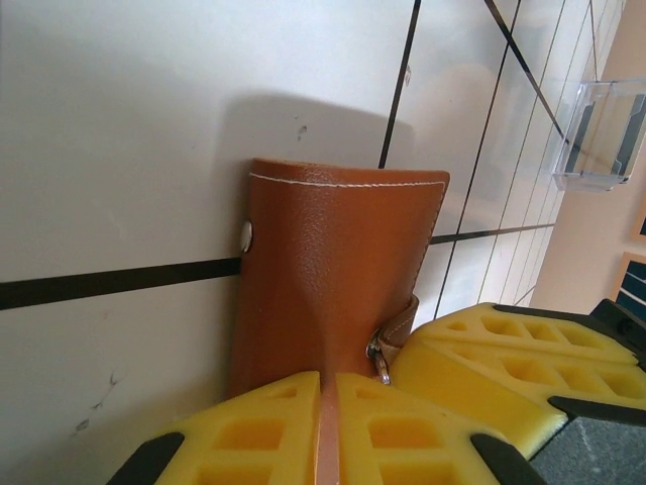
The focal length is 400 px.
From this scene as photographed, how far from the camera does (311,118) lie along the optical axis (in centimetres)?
9.3

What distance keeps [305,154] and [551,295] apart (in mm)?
692

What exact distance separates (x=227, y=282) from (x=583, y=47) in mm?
439

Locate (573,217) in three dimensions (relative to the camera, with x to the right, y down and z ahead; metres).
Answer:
(0.406, -0.044, 0.636)

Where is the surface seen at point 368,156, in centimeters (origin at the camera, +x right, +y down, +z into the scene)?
(1.4, -2.6, 11.8)

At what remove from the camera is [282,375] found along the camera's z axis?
0.281ft

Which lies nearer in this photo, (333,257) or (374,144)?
(333,257)

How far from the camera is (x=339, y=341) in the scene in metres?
0.092

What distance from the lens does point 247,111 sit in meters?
0.077

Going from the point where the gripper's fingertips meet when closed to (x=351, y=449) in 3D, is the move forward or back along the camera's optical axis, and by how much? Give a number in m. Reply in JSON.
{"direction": "back", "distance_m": 0.034}

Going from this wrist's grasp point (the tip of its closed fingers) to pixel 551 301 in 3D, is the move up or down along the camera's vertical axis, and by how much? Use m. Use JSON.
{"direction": "down", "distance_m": 0.060}

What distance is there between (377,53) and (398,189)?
1.63 inches

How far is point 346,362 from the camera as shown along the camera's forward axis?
9.6 cm

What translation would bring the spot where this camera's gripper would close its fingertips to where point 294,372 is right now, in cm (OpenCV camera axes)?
(-0.7, -0.7, -0.7)

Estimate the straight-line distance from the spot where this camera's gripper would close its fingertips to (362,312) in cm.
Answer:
2.0

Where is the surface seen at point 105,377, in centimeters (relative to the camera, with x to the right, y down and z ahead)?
(-3.7, 2.3, 6.9)

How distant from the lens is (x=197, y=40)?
6.5 centimetres

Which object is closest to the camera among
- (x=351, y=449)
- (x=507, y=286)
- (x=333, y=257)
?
(x=351, y=449)

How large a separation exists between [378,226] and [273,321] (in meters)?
0.031

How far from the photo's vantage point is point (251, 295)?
0.081 m

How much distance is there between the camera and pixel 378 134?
119 millimetres

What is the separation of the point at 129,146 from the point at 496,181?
23.5 centimetres

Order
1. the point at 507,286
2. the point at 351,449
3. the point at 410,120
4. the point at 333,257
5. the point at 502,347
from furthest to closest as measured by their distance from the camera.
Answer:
the point at 507,286
the point at 410,120
the point at 502,347
the point at 333,257
the point at 351,449

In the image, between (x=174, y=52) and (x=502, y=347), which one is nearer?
(x=174, y=52)

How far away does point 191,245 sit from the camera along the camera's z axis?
0.248ft
